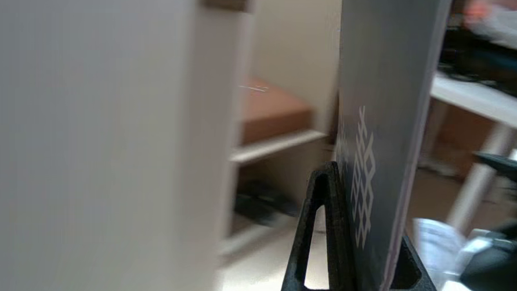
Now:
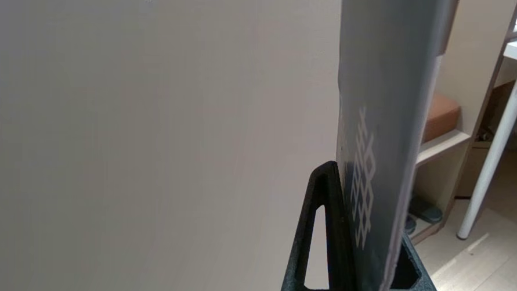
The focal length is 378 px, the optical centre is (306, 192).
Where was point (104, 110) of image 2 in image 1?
out of view
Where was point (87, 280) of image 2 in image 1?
out of view
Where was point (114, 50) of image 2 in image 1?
out of view
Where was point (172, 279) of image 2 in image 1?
out of view
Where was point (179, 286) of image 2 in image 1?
out of view
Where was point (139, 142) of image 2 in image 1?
out of view
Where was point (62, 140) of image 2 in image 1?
out of view
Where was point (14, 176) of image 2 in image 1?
out of view
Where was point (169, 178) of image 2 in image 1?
out of view
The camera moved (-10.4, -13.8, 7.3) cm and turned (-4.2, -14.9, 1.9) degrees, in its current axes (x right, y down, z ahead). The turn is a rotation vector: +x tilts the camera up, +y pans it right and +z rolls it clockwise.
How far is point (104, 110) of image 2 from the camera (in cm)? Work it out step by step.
Same point in image 1: out of view, so can't triangulate
Estimated depth ≈ 28.0 cm
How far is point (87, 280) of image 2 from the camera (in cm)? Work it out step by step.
Same point in image 1: out of view, so can't triangulate
Estimated depth ≈ 34.8 cm
